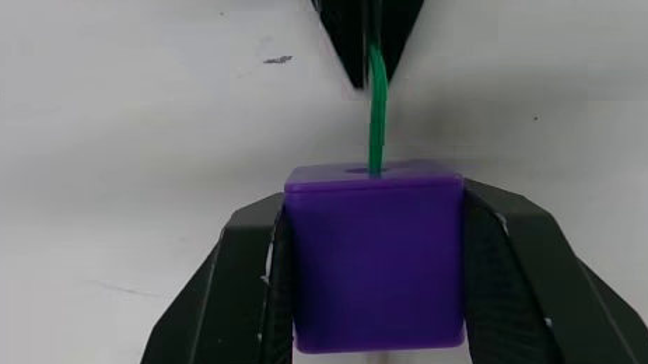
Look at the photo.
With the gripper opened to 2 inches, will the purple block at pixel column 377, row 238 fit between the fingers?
yes
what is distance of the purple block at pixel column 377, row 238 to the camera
~3.4 inches
